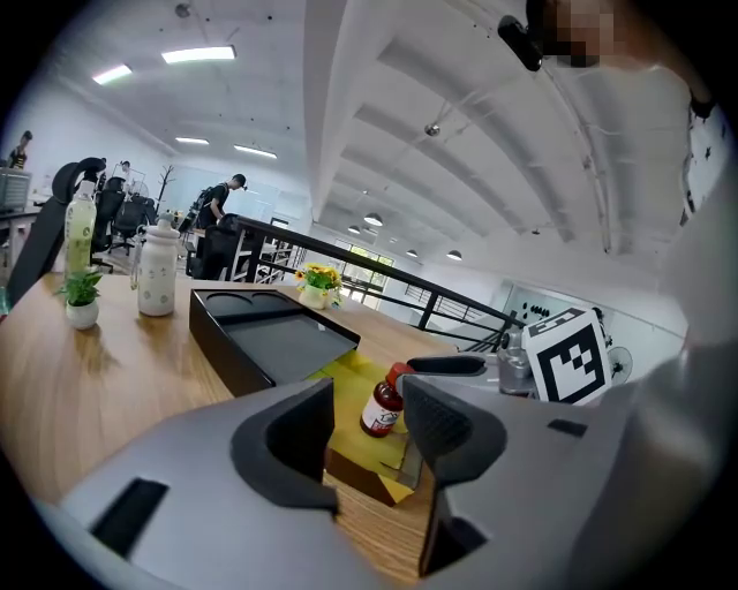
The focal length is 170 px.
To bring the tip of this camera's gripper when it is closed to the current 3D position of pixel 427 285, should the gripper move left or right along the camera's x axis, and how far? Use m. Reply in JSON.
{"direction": "right", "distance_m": 0.442}

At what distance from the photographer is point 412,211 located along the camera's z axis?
512.1 cm

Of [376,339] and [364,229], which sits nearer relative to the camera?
[376,339]

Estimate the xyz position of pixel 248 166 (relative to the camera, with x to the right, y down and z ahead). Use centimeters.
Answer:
(-328.3, -349.7, 352.2)

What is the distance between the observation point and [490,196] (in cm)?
335.6

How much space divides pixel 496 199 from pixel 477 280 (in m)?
2.588

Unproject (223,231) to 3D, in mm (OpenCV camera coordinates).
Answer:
(-1131, -495, 1069)

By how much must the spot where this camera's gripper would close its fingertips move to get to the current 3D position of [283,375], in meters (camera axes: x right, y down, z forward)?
(-0.105, 0.037, 0.064)

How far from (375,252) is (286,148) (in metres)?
4.175

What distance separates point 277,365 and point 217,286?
0.460 meters

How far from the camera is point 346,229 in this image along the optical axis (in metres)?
5.820

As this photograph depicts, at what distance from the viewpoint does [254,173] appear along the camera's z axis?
3.710m

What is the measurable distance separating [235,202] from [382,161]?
12.688ft

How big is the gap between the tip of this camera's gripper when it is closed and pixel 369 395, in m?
0.190

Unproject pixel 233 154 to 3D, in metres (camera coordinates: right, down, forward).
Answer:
(-3.593, -3.711, 3.141)

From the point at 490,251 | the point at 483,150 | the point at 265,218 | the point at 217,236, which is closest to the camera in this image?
the point at 217,236

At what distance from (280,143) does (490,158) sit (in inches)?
187.71

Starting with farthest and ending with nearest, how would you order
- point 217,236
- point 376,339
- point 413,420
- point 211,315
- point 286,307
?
point 217,236 > point 376,339 > point 286,307 > point 211,315 > point 413,420

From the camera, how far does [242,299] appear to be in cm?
28.2

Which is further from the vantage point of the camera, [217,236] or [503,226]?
[503,226]

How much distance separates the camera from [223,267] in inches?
46.92

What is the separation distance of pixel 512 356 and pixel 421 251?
639.4cm

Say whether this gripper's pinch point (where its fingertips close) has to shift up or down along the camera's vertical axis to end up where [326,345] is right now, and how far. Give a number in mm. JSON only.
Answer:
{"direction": "down", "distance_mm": 31}

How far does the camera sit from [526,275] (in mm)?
3993

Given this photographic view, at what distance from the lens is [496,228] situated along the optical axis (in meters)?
4.539

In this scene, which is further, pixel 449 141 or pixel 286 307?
pixel 449 141

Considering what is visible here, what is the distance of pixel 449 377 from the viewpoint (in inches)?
5.69
